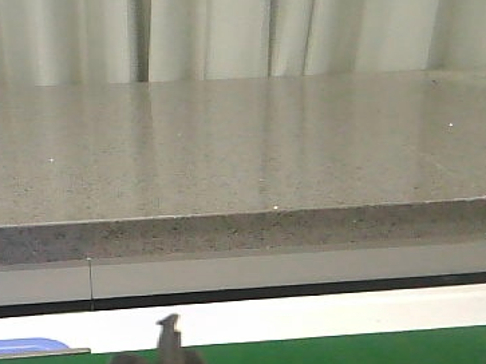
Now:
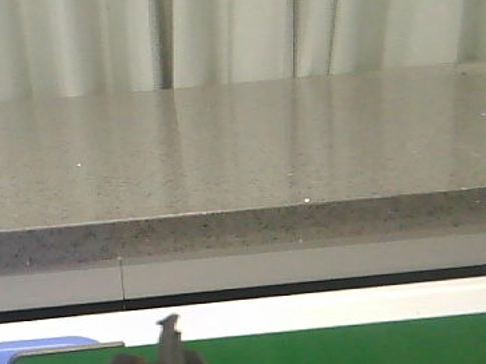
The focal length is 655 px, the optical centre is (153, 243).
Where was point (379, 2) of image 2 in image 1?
[355, 4]
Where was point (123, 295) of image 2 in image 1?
[91, 295]
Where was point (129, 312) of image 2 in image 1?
[96, 312]
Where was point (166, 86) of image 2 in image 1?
[142, 79]
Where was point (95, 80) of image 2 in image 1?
[70, 70]
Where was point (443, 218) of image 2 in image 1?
[407, 230]
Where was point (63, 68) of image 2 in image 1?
[38, 57]
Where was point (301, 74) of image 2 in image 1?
[277, 73]
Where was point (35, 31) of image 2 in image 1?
[10, 17]
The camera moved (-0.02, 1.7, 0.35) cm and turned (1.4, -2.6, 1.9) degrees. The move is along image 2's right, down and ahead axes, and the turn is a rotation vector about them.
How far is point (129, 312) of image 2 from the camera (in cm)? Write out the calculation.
Match in image 1: (96, 312)
Lens distortion: small
Without the rotation = (96, 312) rotated by (-1.4, 2.6, -1.9) degrees = (128, 329)
Shift in y = 329 - 312 = 17 px
Pixels from centre = 329 - 243 = 86 px
Depth = (focal length · move down - pixels from centre · move ahead) / shift = (655 · 1.7 - 86 · 0.35) / 17 = (1113.5 - 30.1) / 17 = 1083.4 / 17 = 63.7 cm
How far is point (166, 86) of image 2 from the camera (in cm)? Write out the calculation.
Match in image 1: (142, 79)
Lens distortion: small
Without the rotation = (142, 79) rotated by (-1.4, 2.6, -1.9) degrees = (167, 96)
Shift in y = 96 - 86 = 10 px
Pixels from centre = 96 - 243 = -147 px
Depth = (focal length · move down - pixels from centre · move ahead) / shift = (655 · 1.7 - (-147) · 0.35) / 10 = (1113.5 - (-51.45)) / 10 = 1164.95 / 10 = 116.5 cm
